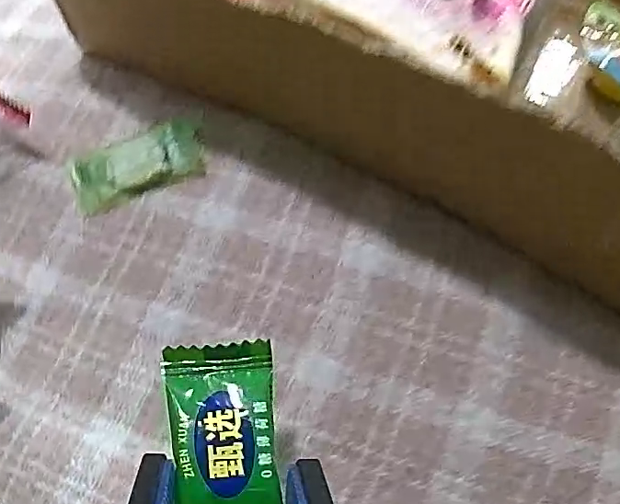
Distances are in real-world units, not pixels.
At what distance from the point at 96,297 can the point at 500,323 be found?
0.411 ft

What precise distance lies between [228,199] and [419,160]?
0.064 metres

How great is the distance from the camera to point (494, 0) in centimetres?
17.5

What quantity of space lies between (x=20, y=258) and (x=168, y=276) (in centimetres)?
5.6

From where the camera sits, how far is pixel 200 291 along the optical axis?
17.0 centimetres

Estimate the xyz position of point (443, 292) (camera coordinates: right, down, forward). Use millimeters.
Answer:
(40, 11, 168)

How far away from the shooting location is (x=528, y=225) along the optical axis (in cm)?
15.7

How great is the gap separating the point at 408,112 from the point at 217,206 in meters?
0.072

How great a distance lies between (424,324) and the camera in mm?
163

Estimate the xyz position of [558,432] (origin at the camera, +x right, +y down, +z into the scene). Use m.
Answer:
(0.073, 0.049, 0.146)

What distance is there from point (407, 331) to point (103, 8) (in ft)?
0.492

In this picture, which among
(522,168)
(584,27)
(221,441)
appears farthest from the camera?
(584,27)

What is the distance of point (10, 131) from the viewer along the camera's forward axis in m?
0.207

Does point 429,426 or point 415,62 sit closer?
point 415,62

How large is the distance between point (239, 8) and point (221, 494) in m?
0.121

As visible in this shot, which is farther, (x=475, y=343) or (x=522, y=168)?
(x=475, y=343)

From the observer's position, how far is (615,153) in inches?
4.44

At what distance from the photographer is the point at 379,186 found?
0.610 feet

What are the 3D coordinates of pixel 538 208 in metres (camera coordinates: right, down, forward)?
(0.063, -0.013, 0.147)

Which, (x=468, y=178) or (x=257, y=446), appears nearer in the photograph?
(x=257, y=446)

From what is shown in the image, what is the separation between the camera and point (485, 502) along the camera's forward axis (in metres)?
0.138

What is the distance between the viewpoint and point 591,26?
0.180 metres

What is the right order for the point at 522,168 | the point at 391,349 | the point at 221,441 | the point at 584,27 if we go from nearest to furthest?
the point at 221,441 < the point at 522,168 < the point at 391,349 < the point at 584,27
